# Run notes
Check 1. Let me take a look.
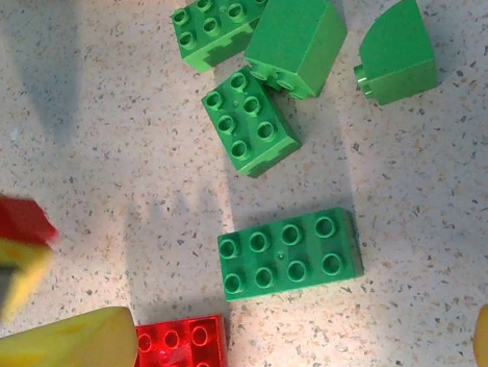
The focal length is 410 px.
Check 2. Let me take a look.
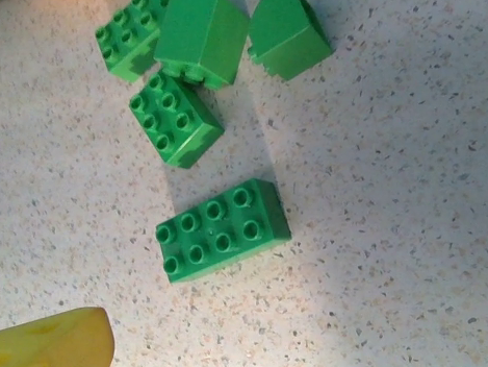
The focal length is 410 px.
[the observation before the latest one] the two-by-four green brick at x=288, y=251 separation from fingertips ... 3.6 in.
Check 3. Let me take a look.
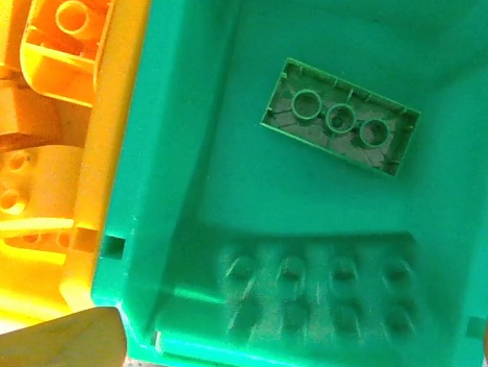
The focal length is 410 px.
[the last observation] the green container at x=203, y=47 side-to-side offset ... Left 1.4 in.
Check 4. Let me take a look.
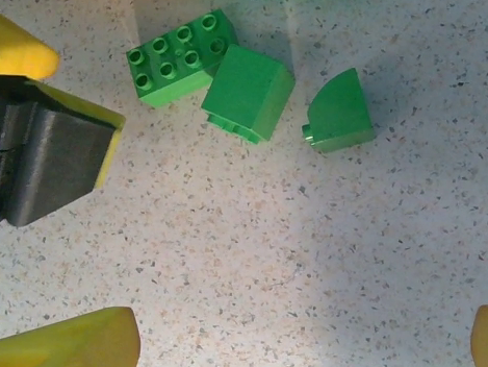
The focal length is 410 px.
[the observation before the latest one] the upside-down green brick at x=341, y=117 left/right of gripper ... Right.
